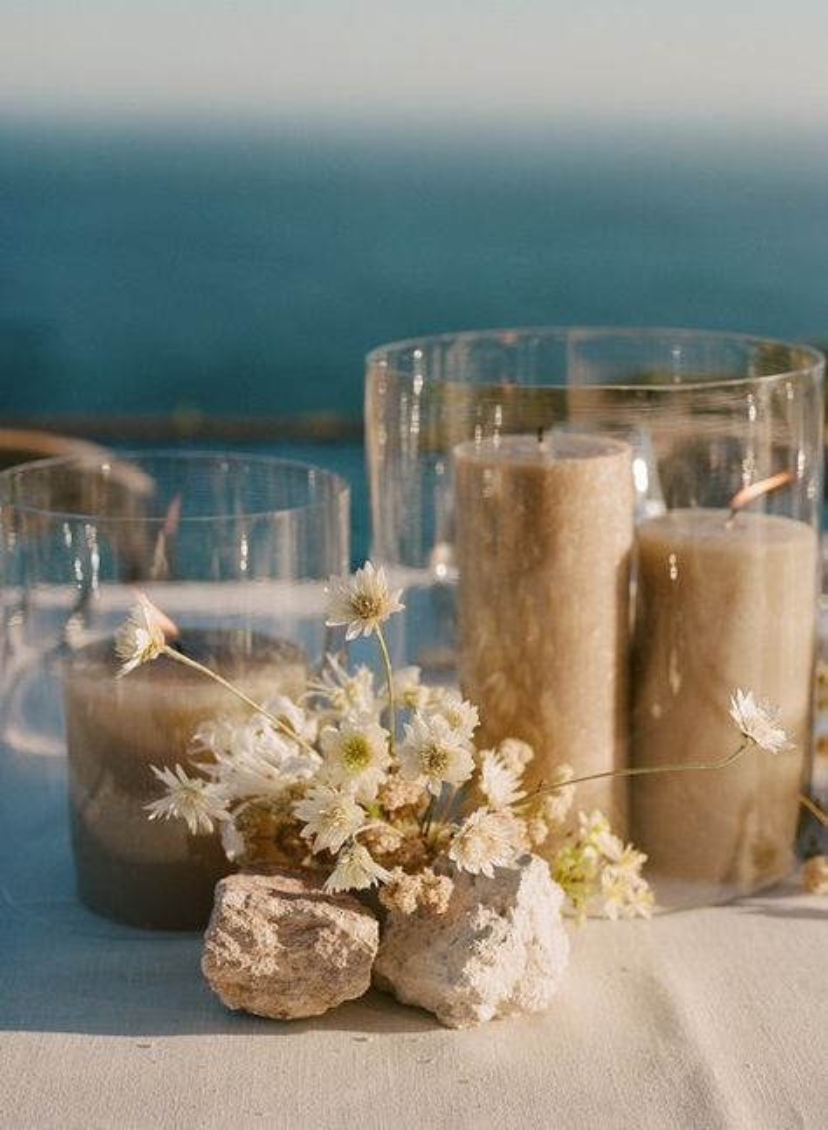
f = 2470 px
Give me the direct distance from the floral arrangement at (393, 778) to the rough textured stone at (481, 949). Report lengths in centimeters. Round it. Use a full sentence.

The distance separating the floral arrangement at (393, 778) and the rough textured stone at (481, 949) is roughly 8 centimeters.

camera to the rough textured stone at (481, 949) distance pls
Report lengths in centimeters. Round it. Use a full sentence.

From the viewpoint of this photo, the rough textured stone at (481, 949) is 95 centimeters away.

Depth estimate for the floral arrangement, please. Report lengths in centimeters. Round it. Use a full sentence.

The range from the camera to the floral arrangement is 98 centimeters.

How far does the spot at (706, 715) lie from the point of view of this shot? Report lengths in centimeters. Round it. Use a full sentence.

Measured from the camera, the spot at (706, 715) is 108 centimeters away.

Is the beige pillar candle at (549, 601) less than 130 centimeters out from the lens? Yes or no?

Yes

